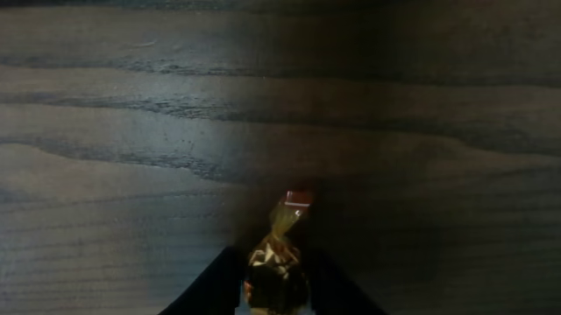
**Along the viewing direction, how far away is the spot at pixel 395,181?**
0.094 m.

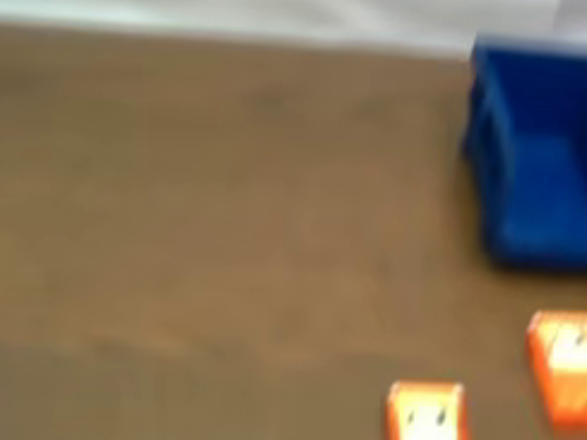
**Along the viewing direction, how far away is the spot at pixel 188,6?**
0.684 m.

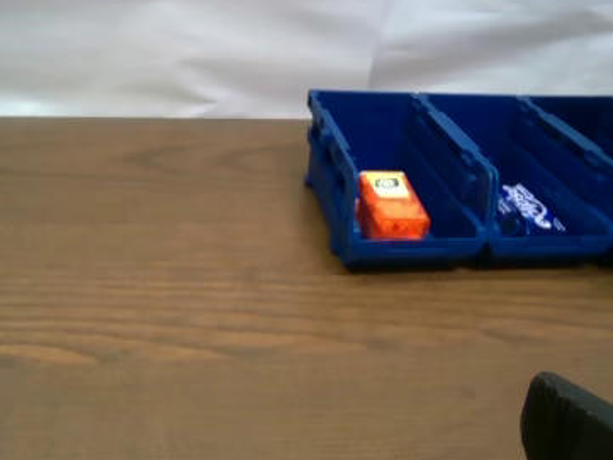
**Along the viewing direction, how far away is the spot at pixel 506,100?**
0.516 m.

